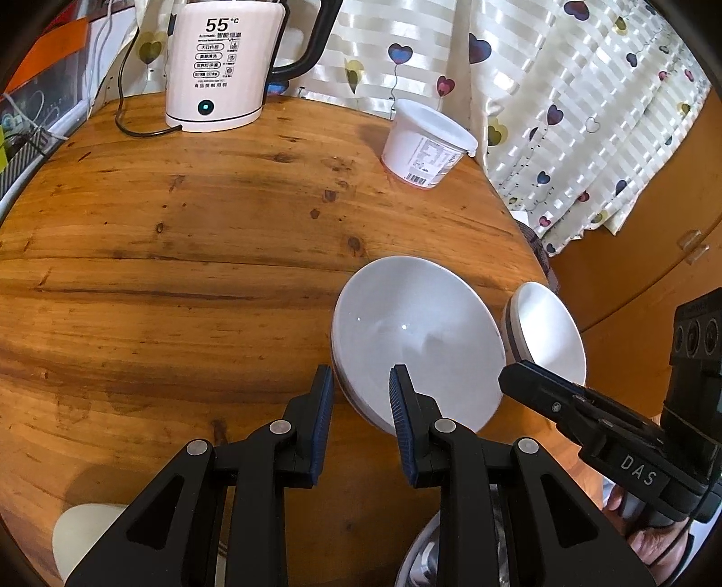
**Question:** am i right that point (550, 146) is further from camera than point (477, 353)
**Answer:** Yes.

**Question:** Not the pixel distance, the real one: how far is point (319, 157) from point (550, 146) (metres)?
**Answer:** 0.713m.

**Question:** Would point (228, 367) be more than 0.2m from the camera in this shot?
**Answer:** No.

**Question:** Which object has the greater depth, point (319, 157) or point (198, 415)?
**Answer:** Point (319, 157).

**Question:** If I'm looking through this camera, how far away is point (430, 137) (metres)?
**Answer:** 0.269m.

**Question:** Give me the range from the camera to point (192, 145). Give it in metres.
**Answer:** 0.241m.

